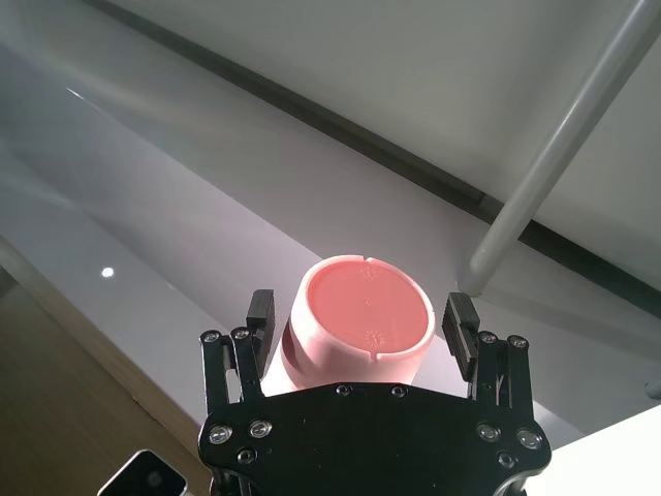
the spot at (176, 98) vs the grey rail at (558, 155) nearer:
the grey rail at (558, 155)
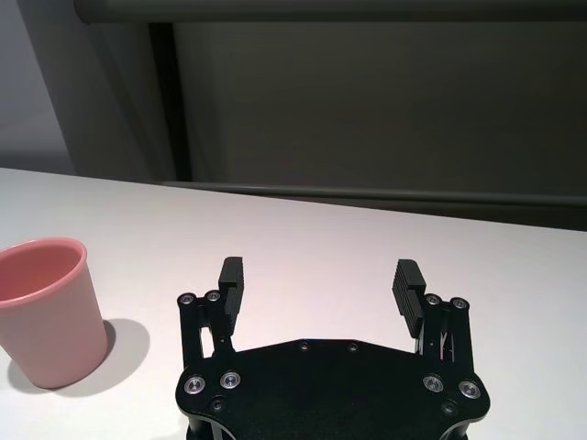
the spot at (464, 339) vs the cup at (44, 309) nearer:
the spot at (464, 339)
